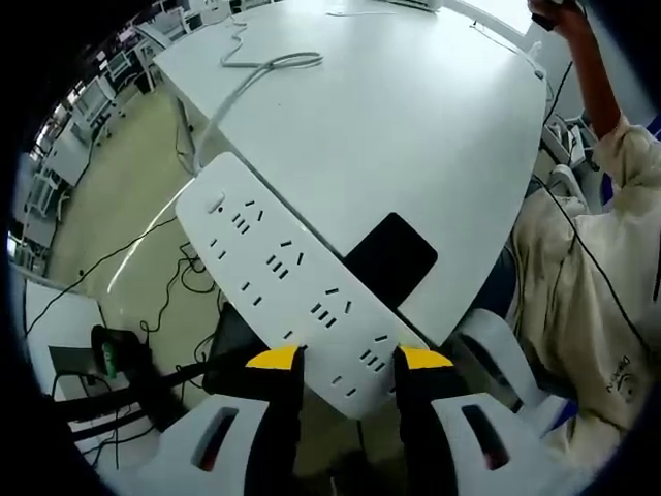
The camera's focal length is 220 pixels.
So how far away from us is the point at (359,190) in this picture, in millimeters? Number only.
163
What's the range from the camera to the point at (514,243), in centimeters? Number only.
32.1
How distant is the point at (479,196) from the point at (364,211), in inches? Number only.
4.6
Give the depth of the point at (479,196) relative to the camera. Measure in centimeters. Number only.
17.3
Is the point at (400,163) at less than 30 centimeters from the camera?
yes
